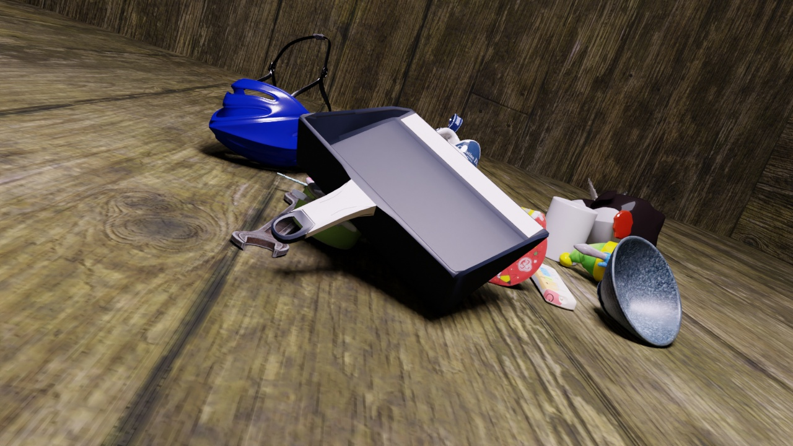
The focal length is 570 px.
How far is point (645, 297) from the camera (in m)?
0.683
